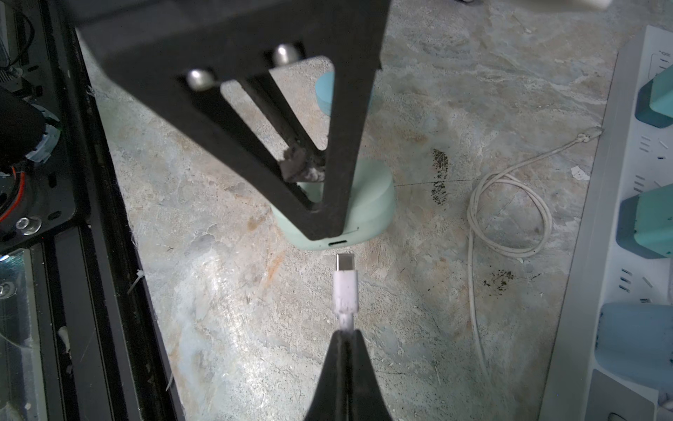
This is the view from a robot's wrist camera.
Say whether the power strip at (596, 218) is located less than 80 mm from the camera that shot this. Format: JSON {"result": false}
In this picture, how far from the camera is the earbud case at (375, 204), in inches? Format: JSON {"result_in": 4}
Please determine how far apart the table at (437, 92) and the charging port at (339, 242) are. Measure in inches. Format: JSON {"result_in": 9}
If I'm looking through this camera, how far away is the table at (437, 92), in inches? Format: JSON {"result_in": 11}
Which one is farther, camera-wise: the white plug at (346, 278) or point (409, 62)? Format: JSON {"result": "point (409, 62)"}
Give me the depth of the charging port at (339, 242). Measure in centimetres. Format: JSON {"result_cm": 11}
